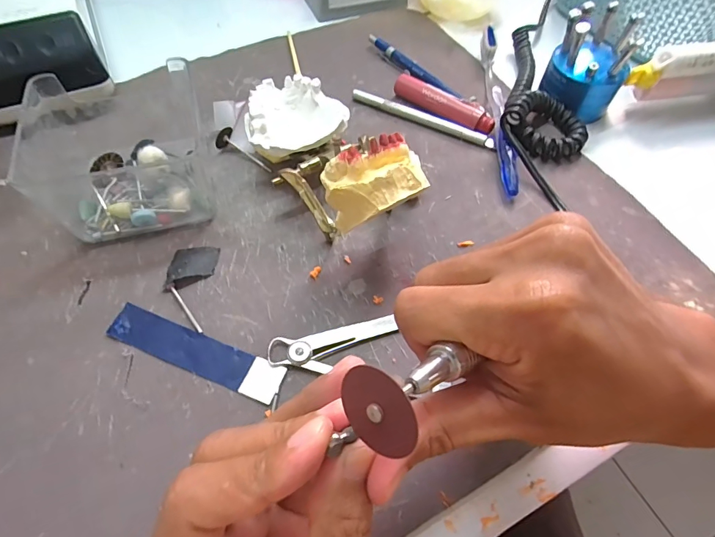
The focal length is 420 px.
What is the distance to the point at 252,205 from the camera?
29.0 cm

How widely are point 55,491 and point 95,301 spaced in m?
0.099

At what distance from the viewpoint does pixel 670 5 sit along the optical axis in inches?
13.54

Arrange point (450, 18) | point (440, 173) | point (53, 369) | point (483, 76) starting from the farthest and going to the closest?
point (450, 18)
point (483, 76)
point (440, 173)
point (53, 369)

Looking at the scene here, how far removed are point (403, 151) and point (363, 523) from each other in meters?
0.165

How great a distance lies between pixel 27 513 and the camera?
0.629 feet

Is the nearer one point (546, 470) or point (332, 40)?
point (546, 470)

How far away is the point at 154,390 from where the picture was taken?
22.2 cm

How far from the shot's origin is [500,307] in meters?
0.126

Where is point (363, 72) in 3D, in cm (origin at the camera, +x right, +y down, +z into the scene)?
(0.6, -17.3, 37.2)

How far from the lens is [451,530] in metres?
0.196

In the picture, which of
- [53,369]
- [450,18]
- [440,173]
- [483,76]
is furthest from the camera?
[450,18]

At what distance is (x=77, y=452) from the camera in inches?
8.09

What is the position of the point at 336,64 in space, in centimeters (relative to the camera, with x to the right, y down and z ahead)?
(-1.9, -18.2, 37.6)

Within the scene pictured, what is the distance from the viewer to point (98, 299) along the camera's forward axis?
0.248m

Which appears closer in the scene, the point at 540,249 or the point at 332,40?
the point at 540,249

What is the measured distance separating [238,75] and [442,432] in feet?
1.124

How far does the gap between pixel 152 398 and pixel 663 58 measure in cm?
41.9

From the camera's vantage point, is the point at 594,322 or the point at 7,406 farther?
the point at 7,406

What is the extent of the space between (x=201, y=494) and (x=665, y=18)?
469 mm

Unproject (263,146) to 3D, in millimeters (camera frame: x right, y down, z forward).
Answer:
(-61, -79, 274)

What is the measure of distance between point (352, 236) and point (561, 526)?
15.18 inches

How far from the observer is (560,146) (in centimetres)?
31.3
